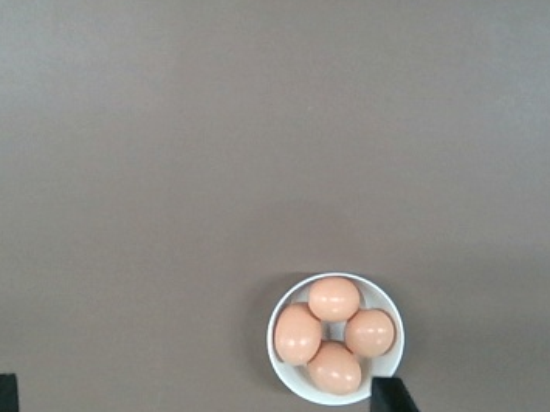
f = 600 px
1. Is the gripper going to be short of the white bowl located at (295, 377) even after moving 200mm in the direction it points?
yep
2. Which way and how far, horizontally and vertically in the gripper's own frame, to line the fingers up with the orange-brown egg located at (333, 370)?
right: 94mm; down: 148mm
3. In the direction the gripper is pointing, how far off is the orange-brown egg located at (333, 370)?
328mm
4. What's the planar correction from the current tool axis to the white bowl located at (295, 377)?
right: 63mm; down: 163mm
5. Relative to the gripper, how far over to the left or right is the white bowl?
right: 63mm
